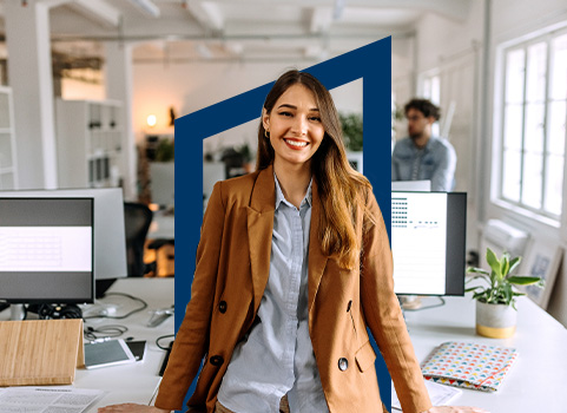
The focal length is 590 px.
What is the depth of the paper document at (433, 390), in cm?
172.7
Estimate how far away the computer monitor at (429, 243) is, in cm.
222.9
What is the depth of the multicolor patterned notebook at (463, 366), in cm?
187.9
